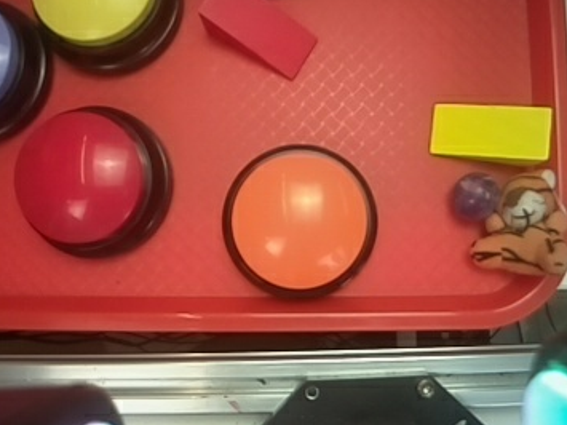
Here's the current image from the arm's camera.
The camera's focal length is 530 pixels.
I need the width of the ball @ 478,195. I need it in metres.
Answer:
0.026 m
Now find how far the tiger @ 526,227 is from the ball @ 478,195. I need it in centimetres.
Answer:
3.1 cm
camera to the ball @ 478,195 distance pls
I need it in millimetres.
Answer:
293 mm
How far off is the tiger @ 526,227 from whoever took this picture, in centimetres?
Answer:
28.9 cm
